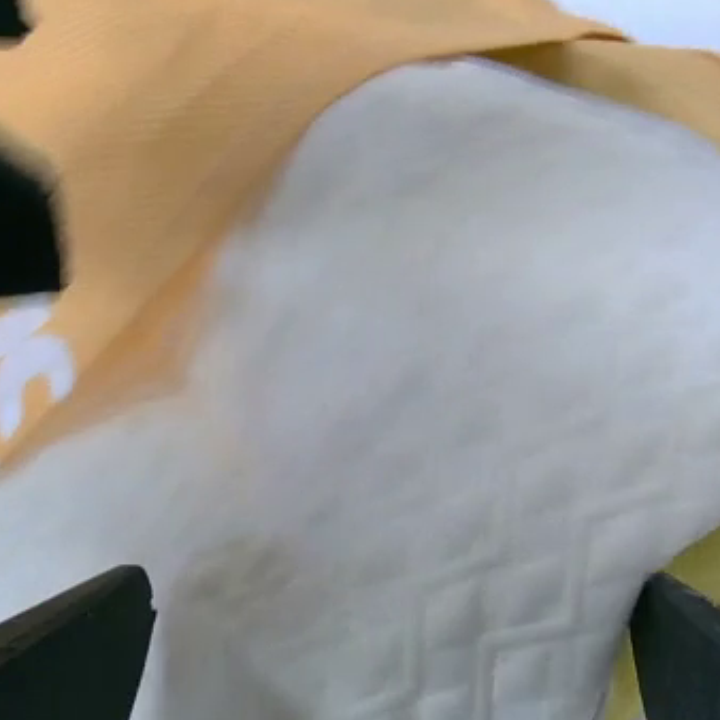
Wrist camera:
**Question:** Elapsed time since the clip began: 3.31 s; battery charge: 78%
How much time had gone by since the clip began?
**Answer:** 3.31 s

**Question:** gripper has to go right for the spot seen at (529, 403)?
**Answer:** yes

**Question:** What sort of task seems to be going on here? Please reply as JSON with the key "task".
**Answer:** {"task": "handling cloth items"}

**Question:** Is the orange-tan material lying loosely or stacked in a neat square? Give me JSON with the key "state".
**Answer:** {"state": "lying loosely"}

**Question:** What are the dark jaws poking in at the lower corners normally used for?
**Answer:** gripping and holding things

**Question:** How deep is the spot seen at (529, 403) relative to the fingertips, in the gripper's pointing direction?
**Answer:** 35 millimetres

